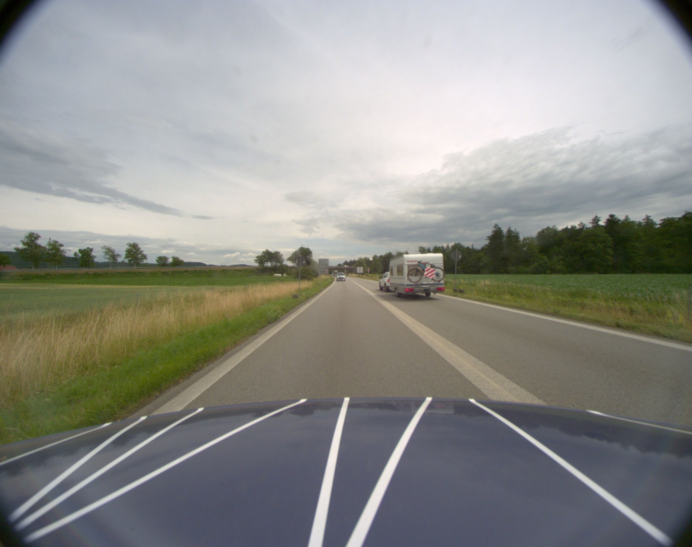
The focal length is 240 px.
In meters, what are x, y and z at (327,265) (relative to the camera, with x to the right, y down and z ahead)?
(-6.16, -3.22, 73.78)

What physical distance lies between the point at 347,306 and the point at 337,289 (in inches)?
511

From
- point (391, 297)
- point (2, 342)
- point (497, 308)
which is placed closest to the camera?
point (2, 342)

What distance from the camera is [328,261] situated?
242 feet

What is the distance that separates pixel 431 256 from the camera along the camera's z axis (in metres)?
10.8

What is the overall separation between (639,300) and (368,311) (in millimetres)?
14402

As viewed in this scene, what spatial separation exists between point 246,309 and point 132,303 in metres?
8.40

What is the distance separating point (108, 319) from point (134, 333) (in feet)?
11.5

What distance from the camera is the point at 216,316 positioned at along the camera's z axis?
951cm

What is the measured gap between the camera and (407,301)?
497 inches

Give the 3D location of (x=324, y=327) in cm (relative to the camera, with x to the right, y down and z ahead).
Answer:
(-73, 162, 778)

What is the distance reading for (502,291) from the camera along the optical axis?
1886 cm

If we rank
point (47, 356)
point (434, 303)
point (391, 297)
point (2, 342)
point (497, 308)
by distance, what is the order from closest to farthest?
point (47, 356), point (2, 342), point (497, 308), point (434, 303), point (391, 297)

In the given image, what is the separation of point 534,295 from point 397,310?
1189 centimetres

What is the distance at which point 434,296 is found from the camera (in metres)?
10.8

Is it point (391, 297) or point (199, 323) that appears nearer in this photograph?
point (199, 323)

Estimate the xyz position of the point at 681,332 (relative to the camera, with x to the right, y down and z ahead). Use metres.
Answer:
(9.07, 1.51, 6.60)

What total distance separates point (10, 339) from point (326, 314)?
8.78 meters

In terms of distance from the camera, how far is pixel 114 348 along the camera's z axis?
525 centimetres

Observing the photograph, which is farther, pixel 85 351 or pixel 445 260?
pixel 445 260

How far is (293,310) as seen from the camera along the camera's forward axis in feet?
37.8

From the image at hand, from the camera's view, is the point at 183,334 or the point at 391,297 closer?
the point at 183,334

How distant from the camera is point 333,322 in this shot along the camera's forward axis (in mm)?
8472
